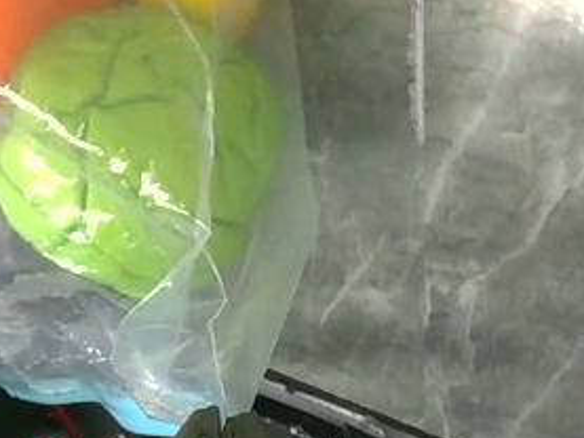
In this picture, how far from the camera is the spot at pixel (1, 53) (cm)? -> Around 17.8 cm
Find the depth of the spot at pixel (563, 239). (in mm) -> Around 215 mm
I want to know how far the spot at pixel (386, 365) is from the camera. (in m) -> Around 0.275 m
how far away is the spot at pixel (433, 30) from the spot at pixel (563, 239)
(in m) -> Around 0.062 m
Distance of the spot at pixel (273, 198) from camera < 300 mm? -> Yes
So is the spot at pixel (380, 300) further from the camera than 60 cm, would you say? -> No
